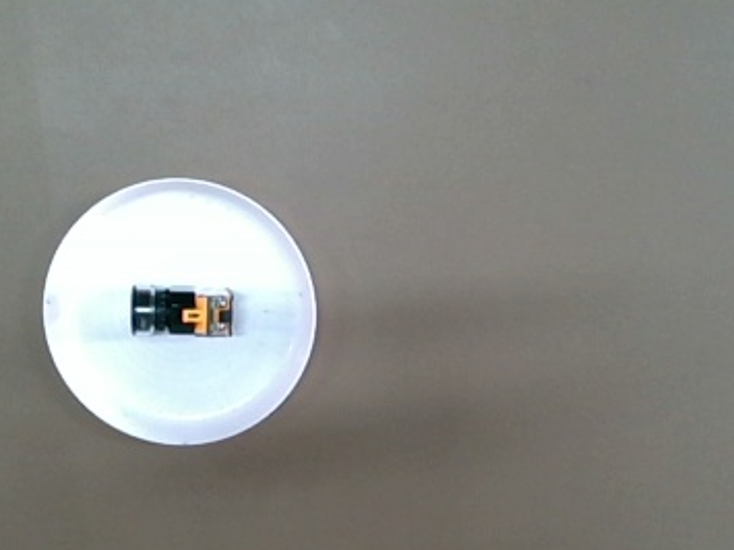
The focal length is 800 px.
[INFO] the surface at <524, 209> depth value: 57.9 cm
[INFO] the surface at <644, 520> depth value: 62.1 cm
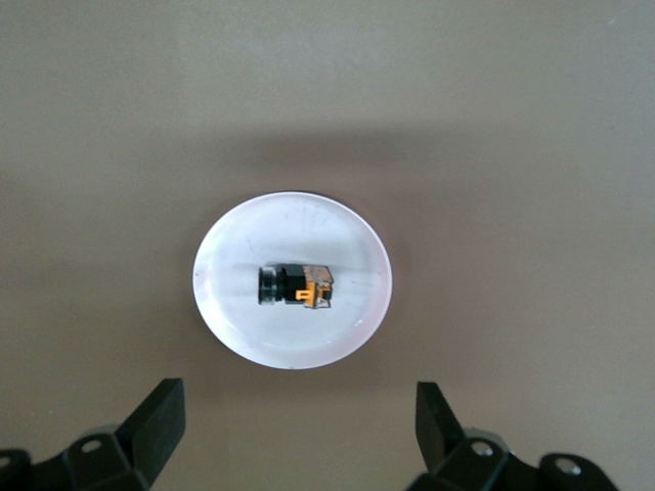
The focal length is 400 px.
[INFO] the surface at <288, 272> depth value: 35.9 cm
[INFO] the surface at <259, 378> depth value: 43.1 cm
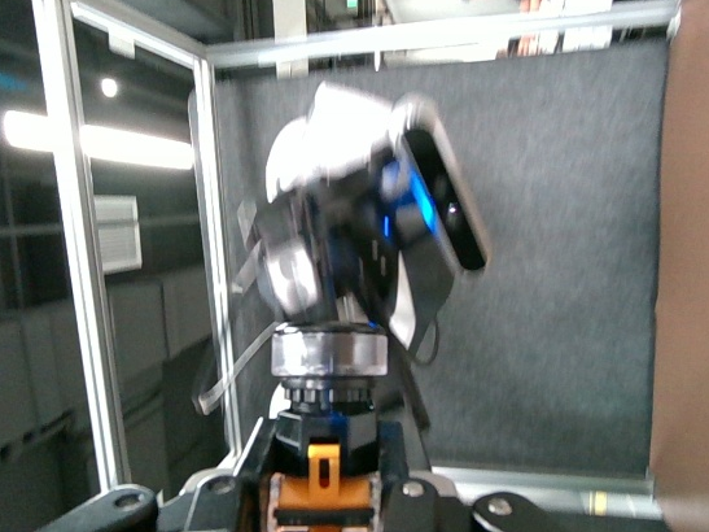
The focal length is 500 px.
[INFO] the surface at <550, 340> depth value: 135.2 cm
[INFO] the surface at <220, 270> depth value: 147.0 cm
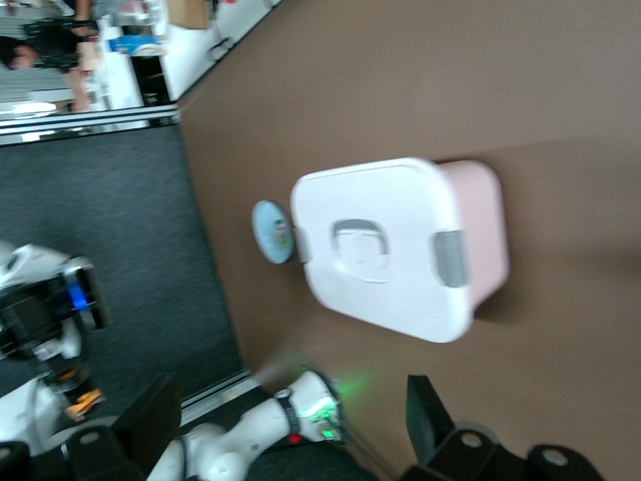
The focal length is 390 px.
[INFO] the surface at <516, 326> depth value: 56.7 cm
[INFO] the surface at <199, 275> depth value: 168.1 cm
